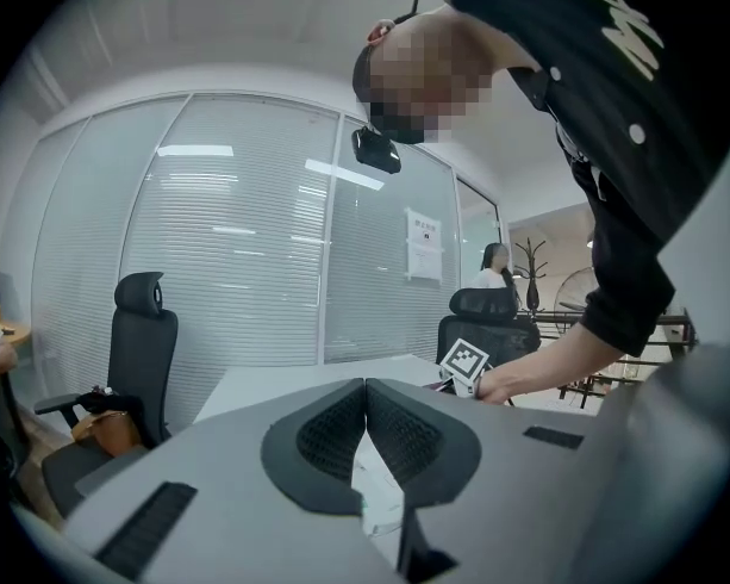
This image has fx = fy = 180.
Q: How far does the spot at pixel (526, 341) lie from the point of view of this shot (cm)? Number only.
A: 57.3
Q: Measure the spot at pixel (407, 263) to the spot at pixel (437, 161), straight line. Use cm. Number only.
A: 107.7
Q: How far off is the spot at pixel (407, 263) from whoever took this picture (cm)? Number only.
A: 113.4
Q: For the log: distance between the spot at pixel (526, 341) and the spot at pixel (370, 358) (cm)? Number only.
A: 78.6
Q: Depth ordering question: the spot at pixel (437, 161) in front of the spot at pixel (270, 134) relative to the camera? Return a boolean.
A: false
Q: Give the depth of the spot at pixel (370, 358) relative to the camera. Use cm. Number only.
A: 100.8
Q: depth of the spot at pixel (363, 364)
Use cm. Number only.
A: 88.9
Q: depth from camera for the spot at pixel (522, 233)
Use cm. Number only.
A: 172.6
